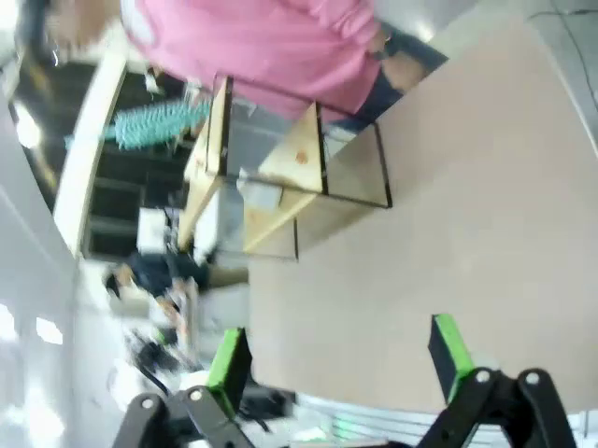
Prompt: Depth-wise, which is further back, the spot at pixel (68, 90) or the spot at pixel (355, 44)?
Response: The spot at pixel (68, 90)

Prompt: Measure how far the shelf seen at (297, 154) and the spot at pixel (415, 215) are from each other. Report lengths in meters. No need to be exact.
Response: 0.24 m

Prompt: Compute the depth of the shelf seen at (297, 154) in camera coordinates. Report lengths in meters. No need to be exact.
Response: 0.63 m

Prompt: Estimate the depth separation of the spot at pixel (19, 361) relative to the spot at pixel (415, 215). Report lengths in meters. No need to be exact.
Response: 1.68 m

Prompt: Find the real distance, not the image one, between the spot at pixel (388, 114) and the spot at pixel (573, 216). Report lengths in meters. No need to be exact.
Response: 0.45 m

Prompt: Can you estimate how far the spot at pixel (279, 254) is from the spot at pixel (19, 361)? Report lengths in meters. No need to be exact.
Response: 2.97 m

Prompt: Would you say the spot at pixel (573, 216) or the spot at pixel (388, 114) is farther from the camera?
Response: The spot at pixel (388, 114)

